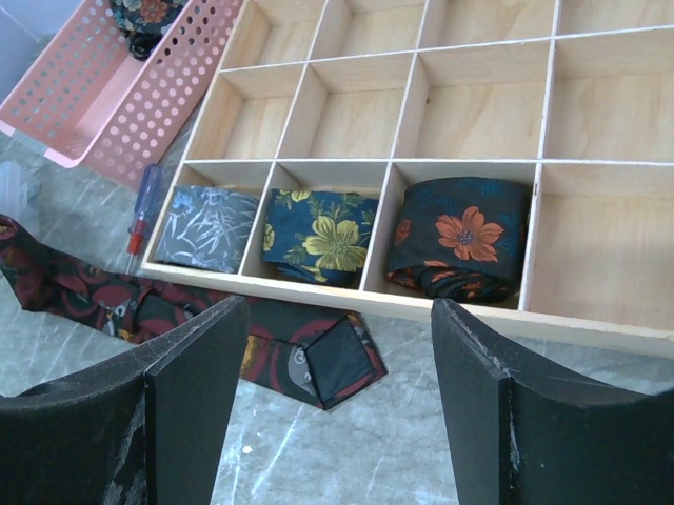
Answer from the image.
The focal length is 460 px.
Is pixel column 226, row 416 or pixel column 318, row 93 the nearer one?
pixel column 226, row 416

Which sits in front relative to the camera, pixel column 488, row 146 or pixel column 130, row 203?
pixel column 488, row 146

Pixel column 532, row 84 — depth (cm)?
38.2

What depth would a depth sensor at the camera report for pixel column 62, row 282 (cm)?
50.7

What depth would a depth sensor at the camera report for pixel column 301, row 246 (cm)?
34.5

